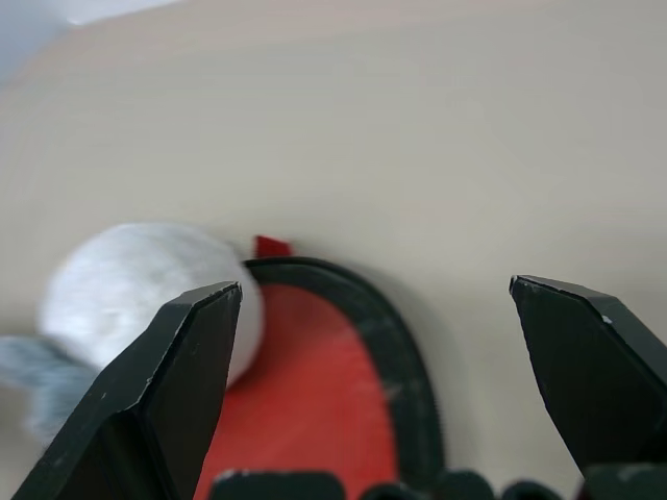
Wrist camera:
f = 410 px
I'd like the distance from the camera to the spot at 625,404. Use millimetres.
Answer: 65 millimetres
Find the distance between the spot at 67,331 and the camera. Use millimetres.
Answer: 151 millimetres
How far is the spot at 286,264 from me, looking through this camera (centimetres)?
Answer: 20.2 centimetres
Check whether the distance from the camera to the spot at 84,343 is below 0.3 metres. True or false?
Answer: true
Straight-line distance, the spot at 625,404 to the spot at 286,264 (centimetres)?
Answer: 15.4 centimetres
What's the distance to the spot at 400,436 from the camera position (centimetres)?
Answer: 15.0 centimetres
